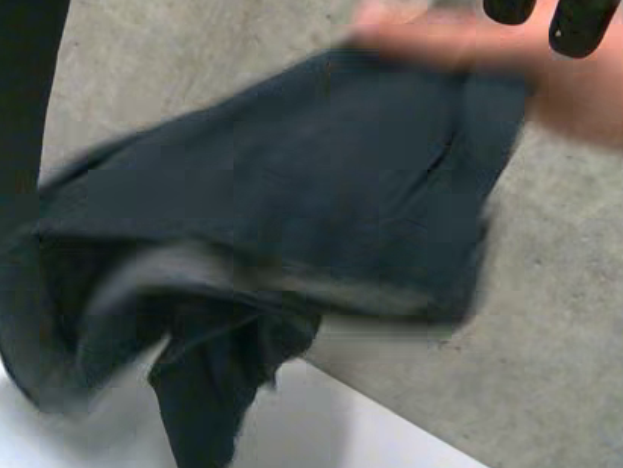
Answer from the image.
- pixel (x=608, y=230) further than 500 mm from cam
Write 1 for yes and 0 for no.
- 1
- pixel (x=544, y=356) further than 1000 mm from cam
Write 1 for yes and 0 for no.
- 0
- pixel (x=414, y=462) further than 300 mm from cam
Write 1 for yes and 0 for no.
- 1
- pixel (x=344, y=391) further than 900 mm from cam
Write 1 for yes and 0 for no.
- 0
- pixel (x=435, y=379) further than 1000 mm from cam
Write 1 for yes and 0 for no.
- 0
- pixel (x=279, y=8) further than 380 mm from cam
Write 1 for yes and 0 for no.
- 1
